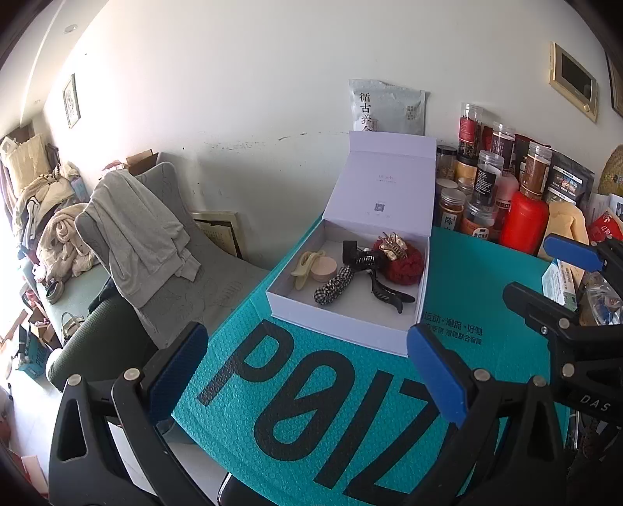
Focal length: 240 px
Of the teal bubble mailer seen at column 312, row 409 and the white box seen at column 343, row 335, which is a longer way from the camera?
the white box
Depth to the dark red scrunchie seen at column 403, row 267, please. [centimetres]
about 39.6 centimetres
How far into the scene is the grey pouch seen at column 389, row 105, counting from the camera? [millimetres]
about 514 millimetres
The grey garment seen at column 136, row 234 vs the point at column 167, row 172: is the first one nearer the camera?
yep
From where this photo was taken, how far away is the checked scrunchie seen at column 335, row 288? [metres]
about 0.406 metres
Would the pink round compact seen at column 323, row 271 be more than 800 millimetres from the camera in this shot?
nope
